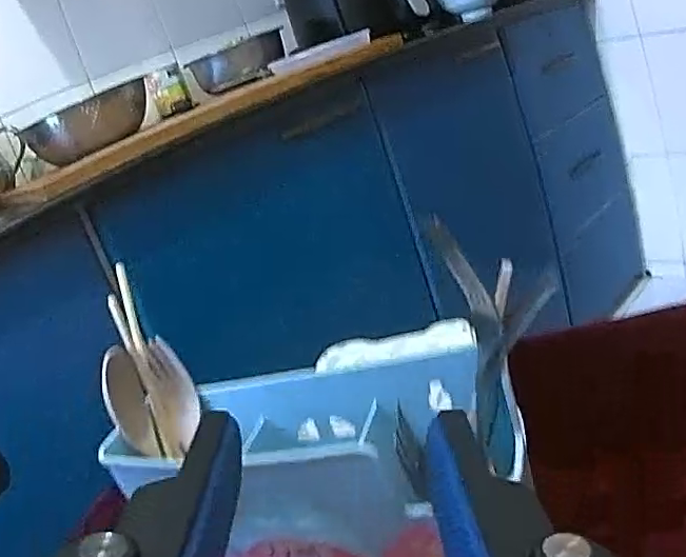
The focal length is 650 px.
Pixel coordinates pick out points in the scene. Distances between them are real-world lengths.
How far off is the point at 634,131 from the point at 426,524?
148.6 centimeters
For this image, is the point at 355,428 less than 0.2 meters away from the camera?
no
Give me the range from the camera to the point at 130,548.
7.8 centimeters
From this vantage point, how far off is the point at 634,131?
147.3 centimeters
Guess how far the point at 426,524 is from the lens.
24.4 centimeters
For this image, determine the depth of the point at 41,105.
111.9 centimeters
